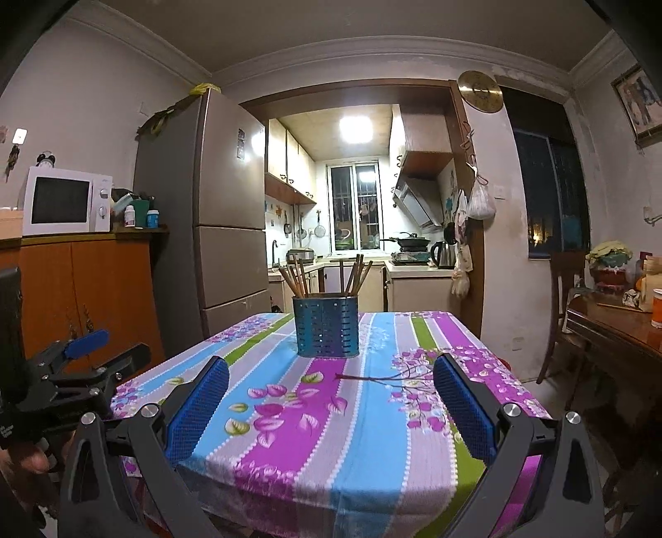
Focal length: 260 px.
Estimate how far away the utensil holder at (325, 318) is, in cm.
58.6
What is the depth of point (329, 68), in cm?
134.2
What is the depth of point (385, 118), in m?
2.217
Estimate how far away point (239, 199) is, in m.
1.181
